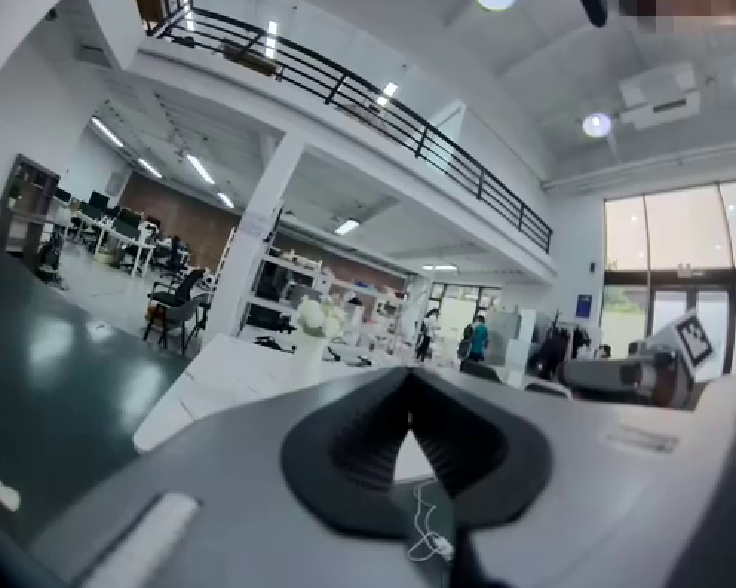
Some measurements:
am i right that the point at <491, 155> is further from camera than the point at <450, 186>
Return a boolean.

true

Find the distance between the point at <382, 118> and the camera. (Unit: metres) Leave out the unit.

2.35

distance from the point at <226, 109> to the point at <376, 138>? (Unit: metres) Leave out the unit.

1.61

